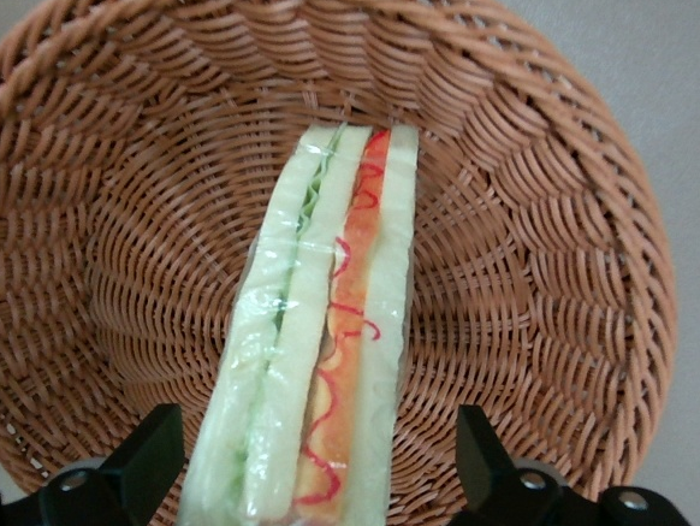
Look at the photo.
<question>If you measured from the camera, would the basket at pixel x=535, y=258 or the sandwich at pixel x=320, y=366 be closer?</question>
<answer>sandwich</answer>
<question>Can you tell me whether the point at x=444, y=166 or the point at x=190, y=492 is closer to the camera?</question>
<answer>point at x=190, y=492</answer>
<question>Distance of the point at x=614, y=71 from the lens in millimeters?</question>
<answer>180</answer>
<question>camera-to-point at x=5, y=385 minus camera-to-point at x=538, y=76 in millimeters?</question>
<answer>76</answer>
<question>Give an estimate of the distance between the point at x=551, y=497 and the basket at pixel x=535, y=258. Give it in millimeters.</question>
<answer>113</answer>
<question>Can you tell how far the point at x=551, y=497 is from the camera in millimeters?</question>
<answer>98</answer>
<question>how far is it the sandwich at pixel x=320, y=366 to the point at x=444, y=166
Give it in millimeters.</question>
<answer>102</answer>
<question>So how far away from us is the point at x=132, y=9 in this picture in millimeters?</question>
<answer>148</answer>
